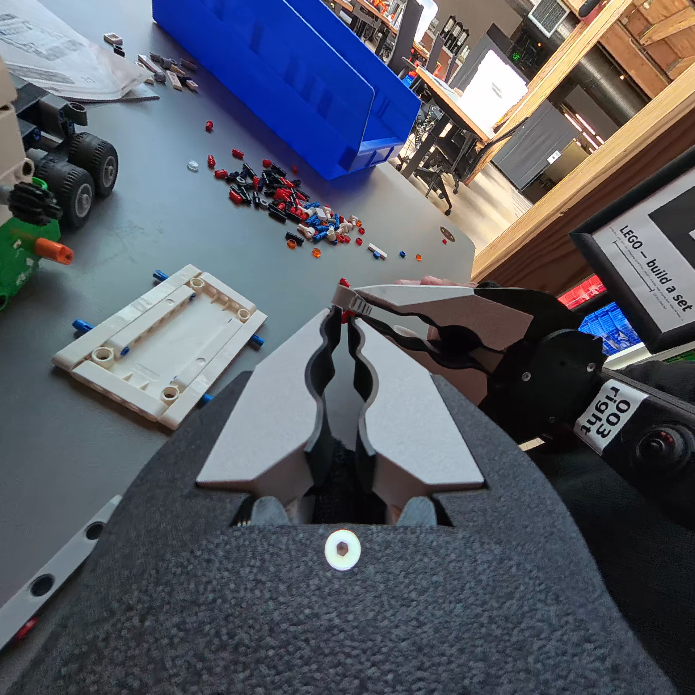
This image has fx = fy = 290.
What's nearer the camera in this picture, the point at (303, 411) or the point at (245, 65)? The point at (303, 411)
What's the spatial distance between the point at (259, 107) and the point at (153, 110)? 134 mm
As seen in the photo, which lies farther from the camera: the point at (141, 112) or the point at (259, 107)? The point at (259, 107)
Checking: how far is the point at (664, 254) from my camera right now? 433 mm
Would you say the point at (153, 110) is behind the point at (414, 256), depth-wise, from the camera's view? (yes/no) No
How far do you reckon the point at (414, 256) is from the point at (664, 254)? 386 mm
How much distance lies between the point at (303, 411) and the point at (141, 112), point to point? 307 mm
